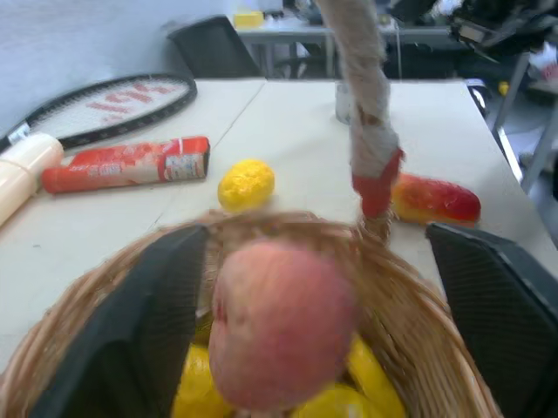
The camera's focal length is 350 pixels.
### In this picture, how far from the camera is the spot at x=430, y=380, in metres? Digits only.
0.173

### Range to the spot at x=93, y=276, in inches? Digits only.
7.2

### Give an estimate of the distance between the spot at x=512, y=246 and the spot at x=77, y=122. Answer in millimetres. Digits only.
658

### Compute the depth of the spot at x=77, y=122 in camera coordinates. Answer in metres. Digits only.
0.578

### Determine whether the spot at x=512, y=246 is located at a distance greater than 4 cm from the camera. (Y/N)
Y

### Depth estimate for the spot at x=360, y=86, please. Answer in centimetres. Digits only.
11.6

